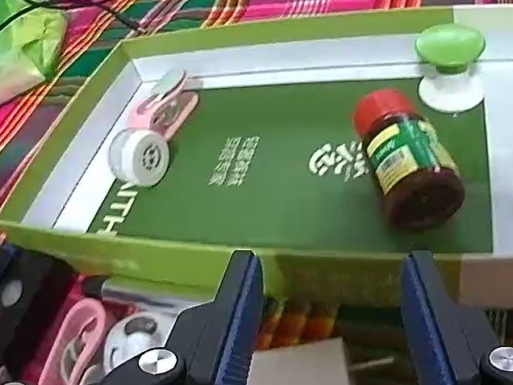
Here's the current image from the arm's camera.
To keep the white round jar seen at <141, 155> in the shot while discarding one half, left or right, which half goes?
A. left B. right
B. right
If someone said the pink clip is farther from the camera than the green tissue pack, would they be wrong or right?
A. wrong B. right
A. wrong
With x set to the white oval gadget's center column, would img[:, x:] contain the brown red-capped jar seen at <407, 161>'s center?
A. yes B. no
A. yes
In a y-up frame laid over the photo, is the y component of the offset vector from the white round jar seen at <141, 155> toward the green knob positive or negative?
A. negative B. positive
B. positive
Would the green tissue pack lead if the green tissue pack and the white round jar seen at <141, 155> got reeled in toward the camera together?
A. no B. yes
A. no
